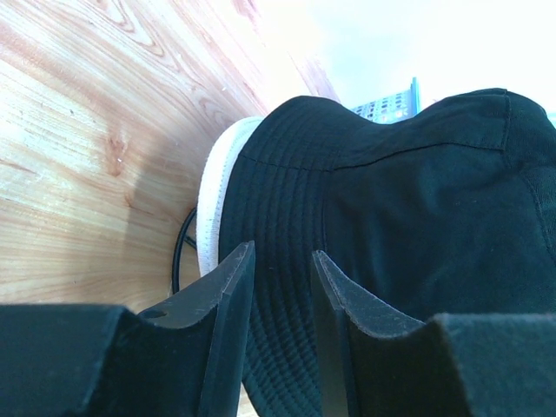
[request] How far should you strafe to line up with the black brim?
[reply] 0.005 meters to the left
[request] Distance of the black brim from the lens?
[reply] around 0.189 meters
